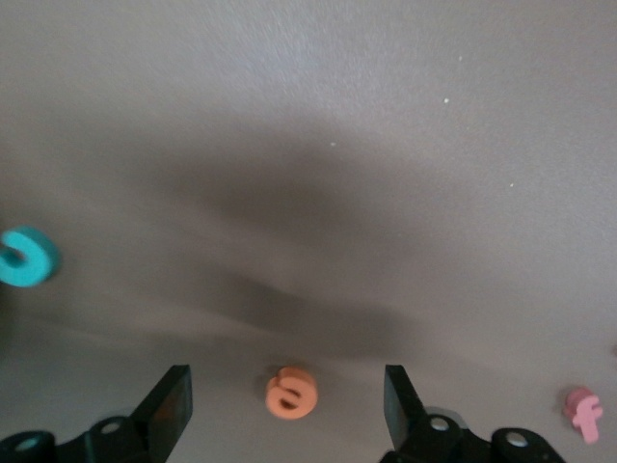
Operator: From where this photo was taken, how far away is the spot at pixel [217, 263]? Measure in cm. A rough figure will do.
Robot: ~17 cm
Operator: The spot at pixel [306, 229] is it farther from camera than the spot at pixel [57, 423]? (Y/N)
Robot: N
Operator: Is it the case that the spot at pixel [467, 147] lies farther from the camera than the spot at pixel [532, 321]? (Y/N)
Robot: N
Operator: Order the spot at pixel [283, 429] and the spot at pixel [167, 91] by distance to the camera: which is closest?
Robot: The spot at pixel [167, 91]
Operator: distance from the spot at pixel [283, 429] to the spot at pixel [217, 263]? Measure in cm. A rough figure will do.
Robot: ~10 cm
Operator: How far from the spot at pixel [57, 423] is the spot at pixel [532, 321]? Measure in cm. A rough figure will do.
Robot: ~25 cm
